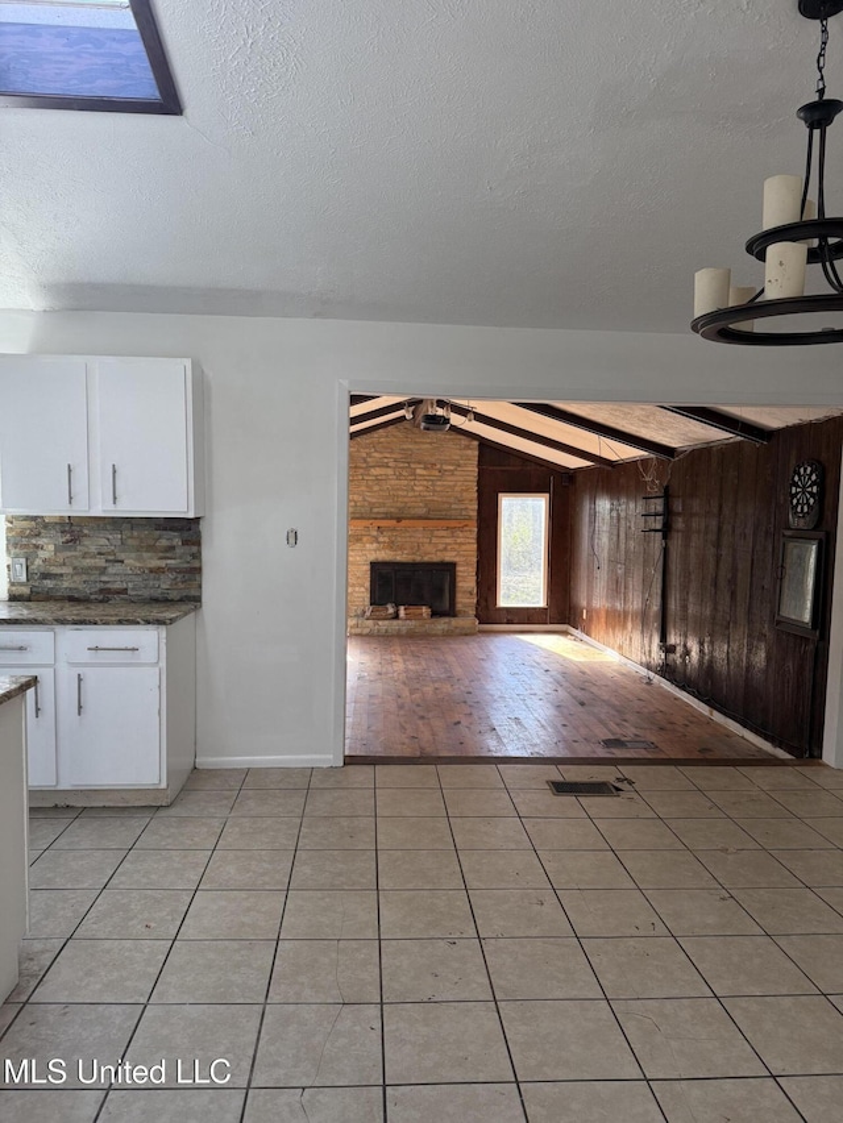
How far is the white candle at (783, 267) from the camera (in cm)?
145.7
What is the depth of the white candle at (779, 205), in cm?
147.4
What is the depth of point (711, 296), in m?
1.675
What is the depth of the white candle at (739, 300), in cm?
180.9
